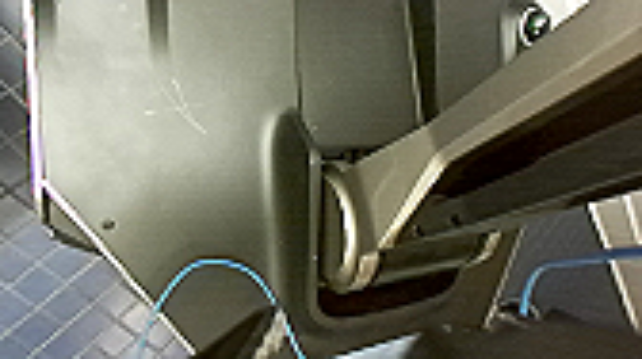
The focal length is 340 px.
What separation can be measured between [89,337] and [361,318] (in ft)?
1.595

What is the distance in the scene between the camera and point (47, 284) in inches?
21.01

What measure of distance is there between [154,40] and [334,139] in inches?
8.29

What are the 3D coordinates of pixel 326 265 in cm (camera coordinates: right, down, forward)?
(1.0, 7.3, 32.8)

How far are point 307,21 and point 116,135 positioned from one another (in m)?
0.253

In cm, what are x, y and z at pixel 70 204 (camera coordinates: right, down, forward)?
(-19.5, 1.2, 27.1)

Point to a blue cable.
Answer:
[215,261]

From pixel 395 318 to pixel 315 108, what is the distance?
0.882 feet

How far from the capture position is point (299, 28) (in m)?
0.402

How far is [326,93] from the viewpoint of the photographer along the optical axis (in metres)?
0.412

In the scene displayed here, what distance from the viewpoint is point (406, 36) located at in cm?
46.8

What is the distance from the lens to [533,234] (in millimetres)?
1006

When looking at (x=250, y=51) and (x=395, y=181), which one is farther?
(x=250, y=51)

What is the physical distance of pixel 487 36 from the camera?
1.579 ft

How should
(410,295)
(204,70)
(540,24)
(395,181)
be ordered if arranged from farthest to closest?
(540,24) > (410,295) > (204,70) > (395,181)

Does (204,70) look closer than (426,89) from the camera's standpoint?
Yes

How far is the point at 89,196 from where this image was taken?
277mm

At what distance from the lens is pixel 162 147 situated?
30.1 cm
